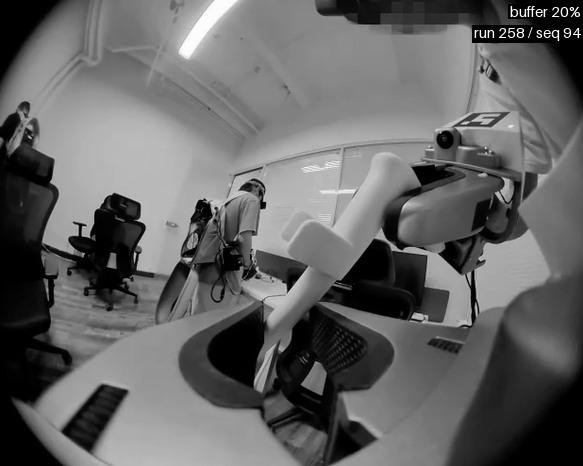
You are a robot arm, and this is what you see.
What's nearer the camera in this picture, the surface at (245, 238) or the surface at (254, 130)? The surface at (245, 238).
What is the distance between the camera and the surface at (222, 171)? 2.68 metres.
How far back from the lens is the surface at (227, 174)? 2.79 metres.
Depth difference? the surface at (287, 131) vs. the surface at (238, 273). 1.33 metres.
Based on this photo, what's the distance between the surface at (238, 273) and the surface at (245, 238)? 0.23 metres.
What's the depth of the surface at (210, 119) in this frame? 2.31 metres.
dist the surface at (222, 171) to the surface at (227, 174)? 0.14 metres.
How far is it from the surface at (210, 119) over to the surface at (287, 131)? 1.77 metres.
